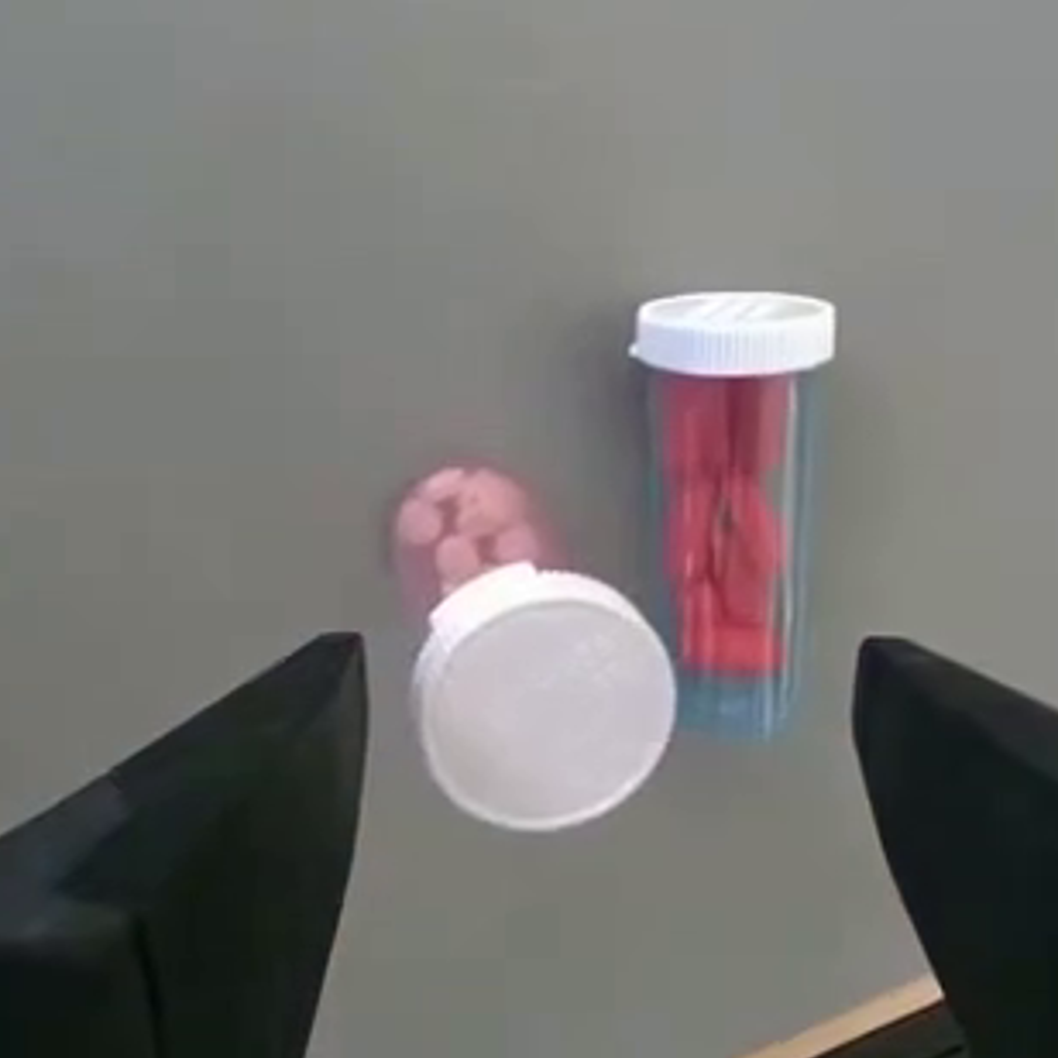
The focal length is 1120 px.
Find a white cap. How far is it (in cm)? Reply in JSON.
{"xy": [541, 668], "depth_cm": 10.7}
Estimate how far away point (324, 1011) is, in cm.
19.1
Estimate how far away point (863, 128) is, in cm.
16.0
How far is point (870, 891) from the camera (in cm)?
20.7
